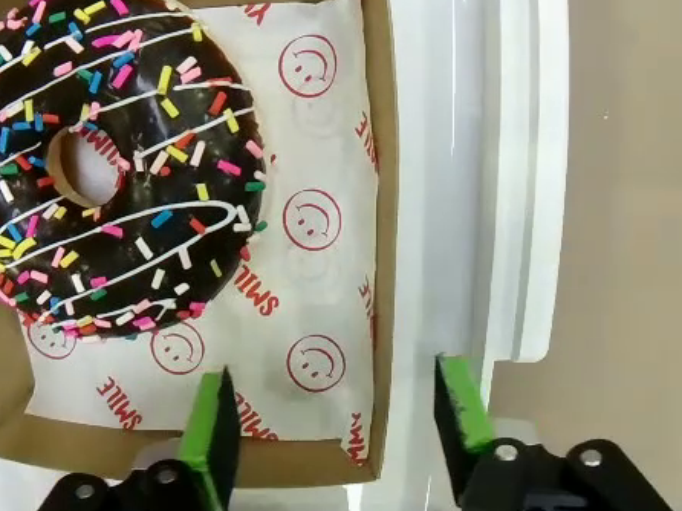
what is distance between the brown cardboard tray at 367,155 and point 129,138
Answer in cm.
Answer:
Straight line: 6.8 cm.
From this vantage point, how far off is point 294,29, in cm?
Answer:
14.6 cm or so.
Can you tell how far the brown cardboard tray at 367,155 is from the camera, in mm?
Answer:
Roughly 155 mm.
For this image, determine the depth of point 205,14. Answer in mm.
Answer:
That's 144 mm.
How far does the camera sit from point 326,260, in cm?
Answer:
That's 16.5 cm.
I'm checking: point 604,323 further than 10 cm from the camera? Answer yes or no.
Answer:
yes
